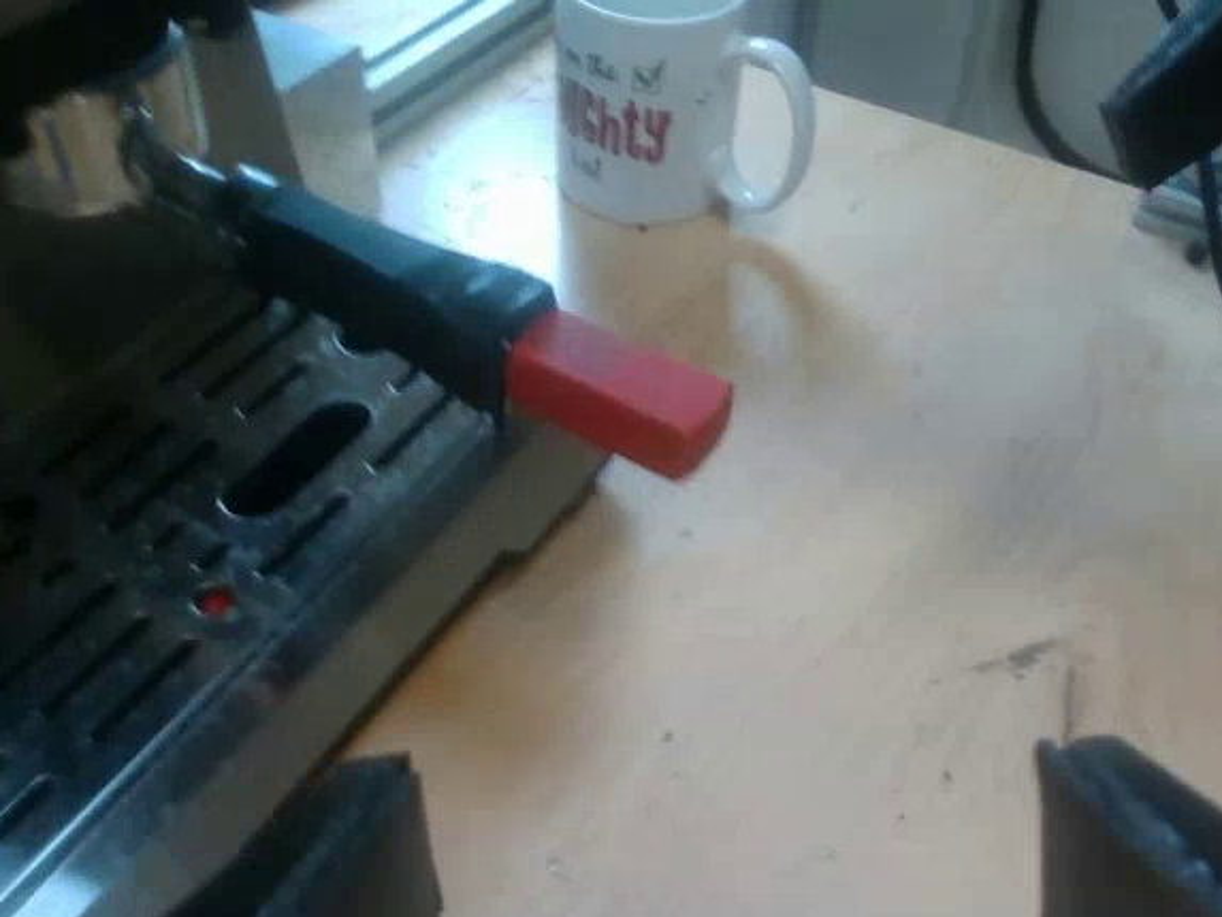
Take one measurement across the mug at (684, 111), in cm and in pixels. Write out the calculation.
Actual size ≈ 10.9 cm
Edges: (559, 111), (813, 111)
Size in pixels = 813 - 559 = 254 px
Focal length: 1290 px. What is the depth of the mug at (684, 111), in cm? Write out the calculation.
Distance = focal length × actual size / size in pixels = 1290 × 10.9 / 254 = 55.4 cm
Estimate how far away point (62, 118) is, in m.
0.287
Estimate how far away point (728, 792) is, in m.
0.379
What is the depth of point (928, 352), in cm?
53.0
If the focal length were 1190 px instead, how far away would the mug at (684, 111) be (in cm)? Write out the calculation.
Distance = focal length × actual size / size in pixels = 1190 × 10.9 / 254 = 51.1 cm
